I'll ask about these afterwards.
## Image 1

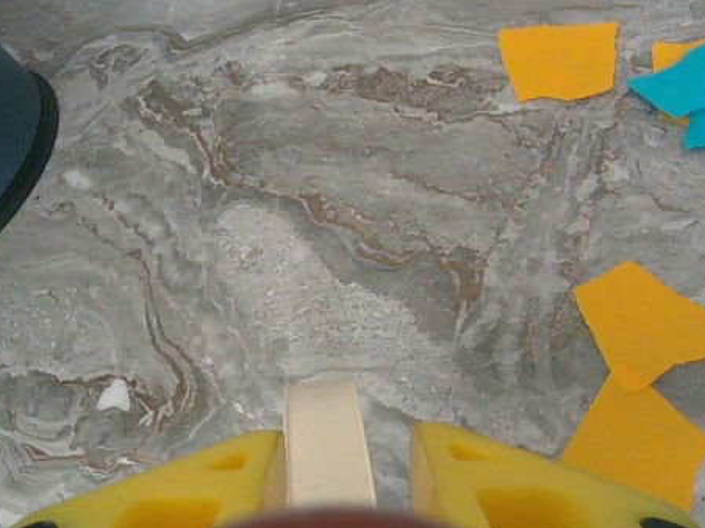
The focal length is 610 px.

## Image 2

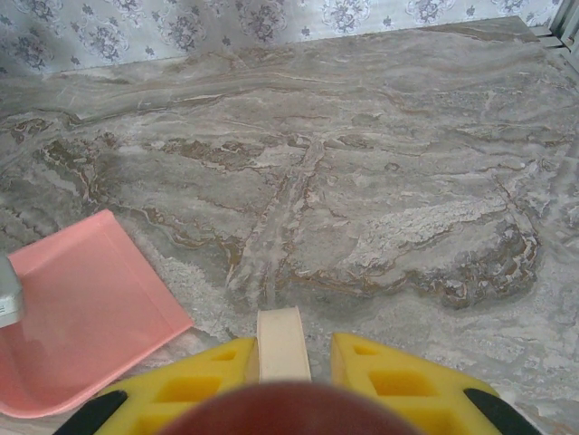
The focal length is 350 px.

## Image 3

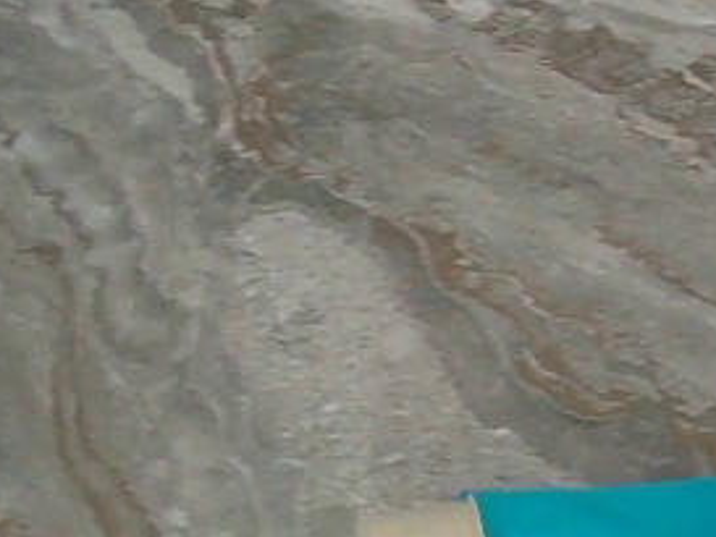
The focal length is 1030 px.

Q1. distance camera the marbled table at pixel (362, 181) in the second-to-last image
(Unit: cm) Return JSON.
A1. {"answer_cm": 34.9}

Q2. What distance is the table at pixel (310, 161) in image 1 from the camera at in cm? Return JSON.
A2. {"answer_cm": 37.2}

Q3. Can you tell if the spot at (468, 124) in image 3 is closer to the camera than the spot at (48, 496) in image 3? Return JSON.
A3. {"answer": false}

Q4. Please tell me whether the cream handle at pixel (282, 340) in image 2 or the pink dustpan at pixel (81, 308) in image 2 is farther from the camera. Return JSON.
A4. {"answer": "pink dustpan"}

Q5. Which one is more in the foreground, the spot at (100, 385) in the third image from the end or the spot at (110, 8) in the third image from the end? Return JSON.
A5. {"answer": "spot at (100, 385) in the third image from the end"}

